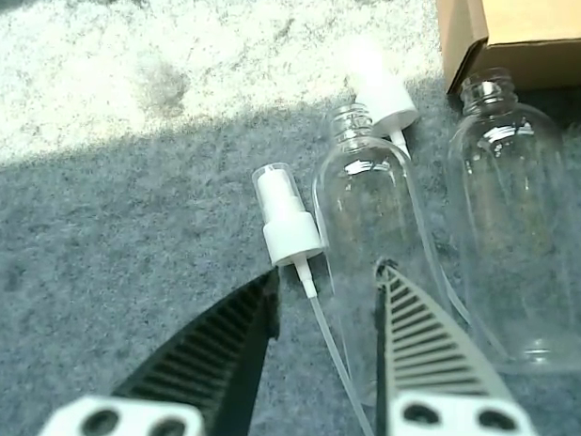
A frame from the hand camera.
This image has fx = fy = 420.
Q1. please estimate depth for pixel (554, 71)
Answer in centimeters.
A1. ~17.0 cm

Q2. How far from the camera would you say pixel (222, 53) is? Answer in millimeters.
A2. ~208 mm

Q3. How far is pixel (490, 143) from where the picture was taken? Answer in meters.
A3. ~0.160 m

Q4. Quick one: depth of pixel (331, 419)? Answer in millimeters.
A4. ~174 mm

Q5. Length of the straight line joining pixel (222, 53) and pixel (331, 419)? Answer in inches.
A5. ~6.9 in

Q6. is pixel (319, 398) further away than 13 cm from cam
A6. yes

